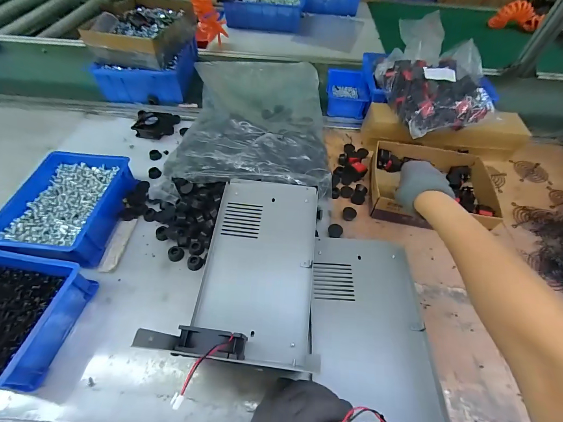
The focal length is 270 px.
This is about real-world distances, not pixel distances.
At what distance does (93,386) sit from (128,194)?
11.86 inches

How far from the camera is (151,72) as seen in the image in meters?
0.649

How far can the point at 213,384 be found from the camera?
0.347 m

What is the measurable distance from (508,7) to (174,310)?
4.870 feet

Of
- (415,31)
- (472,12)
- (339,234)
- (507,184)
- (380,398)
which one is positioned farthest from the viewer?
(472,12)

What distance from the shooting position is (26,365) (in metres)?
0.314

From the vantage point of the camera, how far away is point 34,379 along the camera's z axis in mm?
330

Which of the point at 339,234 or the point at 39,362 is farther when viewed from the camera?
the point at 339,234

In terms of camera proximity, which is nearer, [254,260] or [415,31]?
[254,260]

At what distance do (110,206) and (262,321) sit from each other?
0.316 meters

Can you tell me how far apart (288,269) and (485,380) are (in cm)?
29.4

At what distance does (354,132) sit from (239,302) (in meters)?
0.476

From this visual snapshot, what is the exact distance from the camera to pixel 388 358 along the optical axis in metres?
0.355

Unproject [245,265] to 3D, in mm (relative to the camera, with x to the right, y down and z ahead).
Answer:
(-54, 81, 411)

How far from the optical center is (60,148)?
0.617 meters

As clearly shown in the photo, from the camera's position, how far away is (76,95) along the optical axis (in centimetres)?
124.7

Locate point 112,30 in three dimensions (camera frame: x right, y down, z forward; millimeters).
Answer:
(-397, -425, 642)

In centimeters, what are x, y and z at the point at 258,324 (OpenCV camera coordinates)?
(-3.2, 15.6, 37.6)

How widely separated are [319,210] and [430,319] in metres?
0.240

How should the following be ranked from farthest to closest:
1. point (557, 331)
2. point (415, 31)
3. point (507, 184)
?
1. point (415, 31)
2. point (507, 184)
3. point (557, 331)

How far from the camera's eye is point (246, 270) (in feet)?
1.338

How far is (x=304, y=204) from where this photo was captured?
0.454 m

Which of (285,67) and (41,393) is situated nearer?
(41,393)
